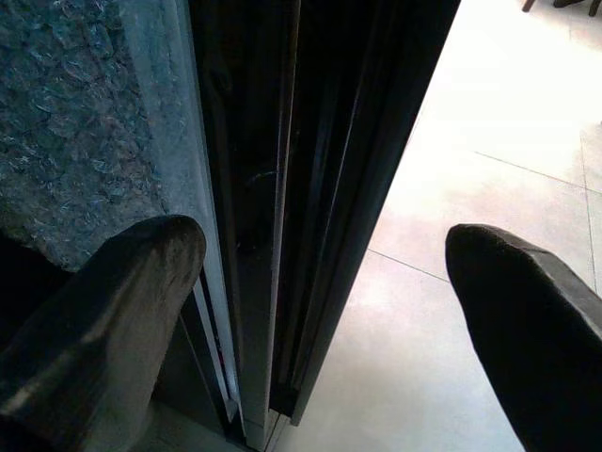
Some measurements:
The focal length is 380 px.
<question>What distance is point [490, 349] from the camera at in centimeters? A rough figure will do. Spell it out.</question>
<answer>eight centimetres</answer>
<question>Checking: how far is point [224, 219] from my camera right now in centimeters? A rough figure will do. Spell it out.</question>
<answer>eighteen centimetres</answer>
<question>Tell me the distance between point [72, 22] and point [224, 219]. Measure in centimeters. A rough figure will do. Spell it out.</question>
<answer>ten centimetres</answer>
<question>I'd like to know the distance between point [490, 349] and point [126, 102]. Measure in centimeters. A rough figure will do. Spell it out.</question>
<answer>twelve centimetres</answer>
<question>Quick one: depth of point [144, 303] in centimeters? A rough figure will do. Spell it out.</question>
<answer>seven centimetres</answer>
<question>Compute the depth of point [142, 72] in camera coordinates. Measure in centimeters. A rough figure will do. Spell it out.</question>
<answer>eleven centimetres</answer>
